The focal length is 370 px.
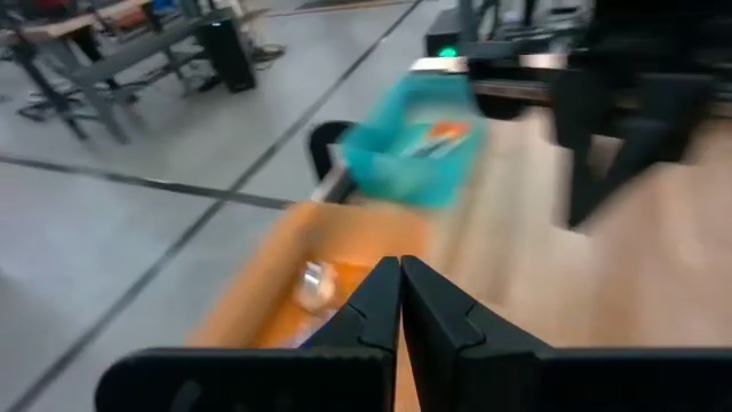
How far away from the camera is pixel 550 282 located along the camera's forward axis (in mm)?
296

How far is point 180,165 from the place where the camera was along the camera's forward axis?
2455 millimetres

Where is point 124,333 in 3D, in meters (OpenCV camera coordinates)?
(-0.980, 0.497, 1.471)

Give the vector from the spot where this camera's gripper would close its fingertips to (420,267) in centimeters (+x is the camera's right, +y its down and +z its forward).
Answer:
(0.3, -0.4, -1.4)

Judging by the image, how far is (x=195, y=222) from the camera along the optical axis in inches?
76.74

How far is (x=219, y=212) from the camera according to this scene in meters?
1.98

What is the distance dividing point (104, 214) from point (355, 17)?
3364 mm

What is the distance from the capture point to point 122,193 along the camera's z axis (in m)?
2.32

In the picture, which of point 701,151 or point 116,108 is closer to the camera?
point 701,151

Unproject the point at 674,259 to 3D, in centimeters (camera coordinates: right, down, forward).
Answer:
(24.2, 3.9, 29.0)

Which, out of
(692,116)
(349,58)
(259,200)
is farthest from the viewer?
(349,58)

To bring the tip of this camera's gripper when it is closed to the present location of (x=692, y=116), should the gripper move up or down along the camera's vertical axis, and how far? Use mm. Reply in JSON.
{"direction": "up", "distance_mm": 61}

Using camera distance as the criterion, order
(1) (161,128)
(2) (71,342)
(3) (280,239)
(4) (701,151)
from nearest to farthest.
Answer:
(3) (280,239)
(4) (701,151)
(2) (71,342)
(1) (161,128)

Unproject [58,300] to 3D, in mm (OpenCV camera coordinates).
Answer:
(-1433, 420, 1697)

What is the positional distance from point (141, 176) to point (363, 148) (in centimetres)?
250.5

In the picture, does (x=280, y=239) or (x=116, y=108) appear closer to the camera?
(x=280, y=239)

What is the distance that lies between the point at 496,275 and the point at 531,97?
0.15 meters

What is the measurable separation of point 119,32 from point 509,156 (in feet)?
13.46

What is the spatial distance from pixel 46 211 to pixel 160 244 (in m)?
1.12

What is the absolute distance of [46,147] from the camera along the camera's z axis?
3121 mm

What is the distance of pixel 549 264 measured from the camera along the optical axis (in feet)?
1.01

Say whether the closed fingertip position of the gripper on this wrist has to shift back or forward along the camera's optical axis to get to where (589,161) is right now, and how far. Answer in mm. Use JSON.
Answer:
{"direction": "forward", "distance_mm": 63}

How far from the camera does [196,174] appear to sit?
232.0cm

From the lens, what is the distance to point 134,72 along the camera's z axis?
360.9cm

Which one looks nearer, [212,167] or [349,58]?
[212,167]

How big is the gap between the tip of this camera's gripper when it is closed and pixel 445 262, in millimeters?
231

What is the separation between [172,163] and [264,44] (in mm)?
2195
